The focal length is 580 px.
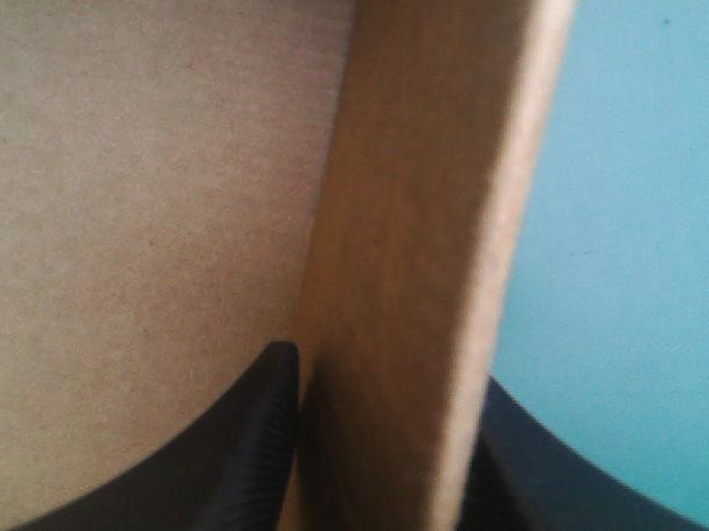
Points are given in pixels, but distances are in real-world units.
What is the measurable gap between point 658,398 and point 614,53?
99 millimetres

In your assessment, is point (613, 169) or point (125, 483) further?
point (613, 169)

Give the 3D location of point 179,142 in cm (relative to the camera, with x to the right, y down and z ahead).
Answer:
(-4.6, -3.2, 15.2)

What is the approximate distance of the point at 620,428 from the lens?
0.564 feet

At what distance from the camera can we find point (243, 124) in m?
0.15

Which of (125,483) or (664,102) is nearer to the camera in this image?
(125,483)

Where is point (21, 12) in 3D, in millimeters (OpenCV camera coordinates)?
(-83, -63, 142)

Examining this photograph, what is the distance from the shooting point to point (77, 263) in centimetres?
15.6

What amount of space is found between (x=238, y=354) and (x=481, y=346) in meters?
0.11

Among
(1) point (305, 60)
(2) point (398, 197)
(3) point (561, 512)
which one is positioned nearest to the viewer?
(3) point (561, 512)

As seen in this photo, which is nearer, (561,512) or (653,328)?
(561,512)

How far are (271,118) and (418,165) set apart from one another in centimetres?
8.0

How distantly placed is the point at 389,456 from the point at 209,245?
92mm

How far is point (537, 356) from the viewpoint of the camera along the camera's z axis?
0.548ft

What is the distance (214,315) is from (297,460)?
0.158ft

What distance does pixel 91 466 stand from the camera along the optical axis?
0.17 meters

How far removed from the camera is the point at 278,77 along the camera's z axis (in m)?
0.15

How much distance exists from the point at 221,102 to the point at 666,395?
0.15 meters

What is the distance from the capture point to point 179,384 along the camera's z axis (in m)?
0.16

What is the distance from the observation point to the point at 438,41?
82 millimetres

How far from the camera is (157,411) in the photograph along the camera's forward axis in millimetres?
164

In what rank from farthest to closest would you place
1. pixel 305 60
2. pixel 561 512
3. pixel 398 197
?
pixel 305 60 > pixel 398 197 > pixel 561 512

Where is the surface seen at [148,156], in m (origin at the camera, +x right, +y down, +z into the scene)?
(-0.054, -0.029, 0.152)
